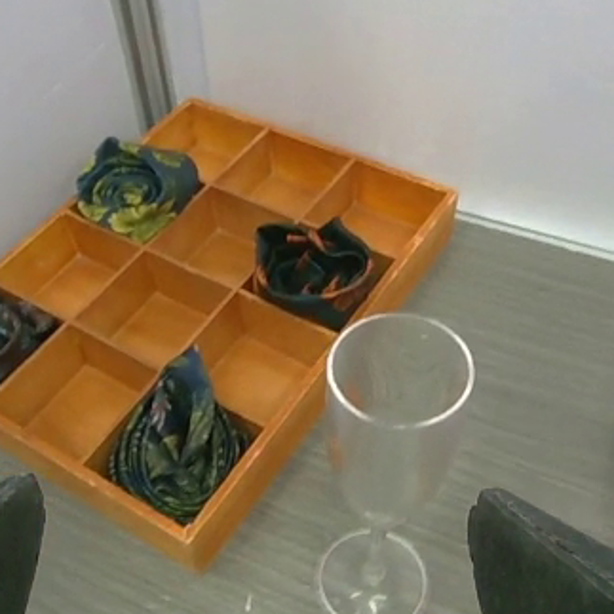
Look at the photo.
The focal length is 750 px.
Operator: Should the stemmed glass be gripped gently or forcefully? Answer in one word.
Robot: Gently
Operator: Teleop check — nudging the hand 0.1 metres forward, would it still be short of the compartmented wooden tray at column 153, row 307?
Robot: Yep.
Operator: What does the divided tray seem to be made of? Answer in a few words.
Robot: Orange-brown wood
Operator: how far sideways is the compartmented wooden tray at column 153, row 307 from the tool tip
Measure in metres.
Robot: 0.086 metres to the left.
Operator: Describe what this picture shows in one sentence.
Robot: A clear stemmed glass stands on a grey surface beside a divided wooden tray holding several rolled dark patterned cloths, with dark gripper fingers at the lower edges.
Operator: Do you know how far the fingertips are from the rolled dark cloth at column 173, row 441, in metres?
Robot: 0.295 metres.
